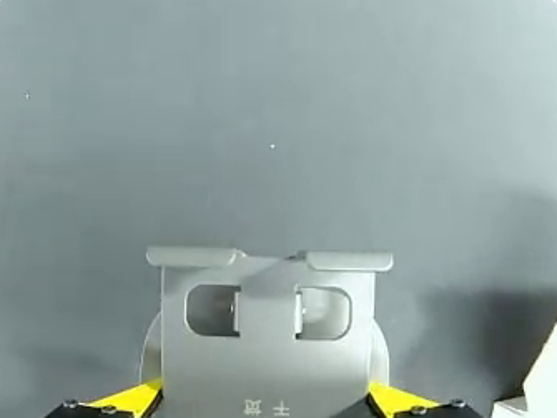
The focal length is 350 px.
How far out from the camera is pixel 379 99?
24.5cm

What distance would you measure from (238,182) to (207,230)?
3.7 centimetres

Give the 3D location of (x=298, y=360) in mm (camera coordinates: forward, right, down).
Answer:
(91, 6, 42)

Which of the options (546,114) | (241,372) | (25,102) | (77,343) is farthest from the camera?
(546,114)

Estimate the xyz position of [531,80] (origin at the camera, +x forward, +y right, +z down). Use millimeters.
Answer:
(266, 249, -136)

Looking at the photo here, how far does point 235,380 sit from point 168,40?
9.72 inches

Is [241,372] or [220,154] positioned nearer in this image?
[241,372]

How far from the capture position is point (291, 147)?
23.4 cm

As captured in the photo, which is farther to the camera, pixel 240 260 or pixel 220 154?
pixel 220 154

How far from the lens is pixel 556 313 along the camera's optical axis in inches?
9.12

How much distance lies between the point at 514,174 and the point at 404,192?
112mm

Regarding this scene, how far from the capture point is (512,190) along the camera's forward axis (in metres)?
0.24

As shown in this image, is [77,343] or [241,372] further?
[77,343]

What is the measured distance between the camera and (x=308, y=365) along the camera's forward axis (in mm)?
91

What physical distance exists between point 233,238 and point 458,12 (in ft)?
0.98

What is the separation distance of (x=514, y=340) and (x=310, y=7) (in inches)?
12.46

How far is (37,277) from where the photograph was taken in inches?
8.18

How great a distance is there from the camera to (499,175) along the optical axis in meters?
0.24

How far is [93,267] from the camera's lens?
0.697ft

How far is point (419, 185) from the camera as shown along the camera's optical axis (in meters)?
0.24

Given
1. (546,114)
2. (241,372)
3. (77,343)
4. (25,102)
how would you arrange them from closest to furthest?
1. (241,372)
2. (77,343)
3. (25,102)
4. (546,114)

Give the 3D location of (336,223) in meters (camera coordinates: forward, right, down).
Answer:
(0.228, 0.038, 0.009)

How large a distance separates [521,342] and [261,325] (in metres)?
0.26
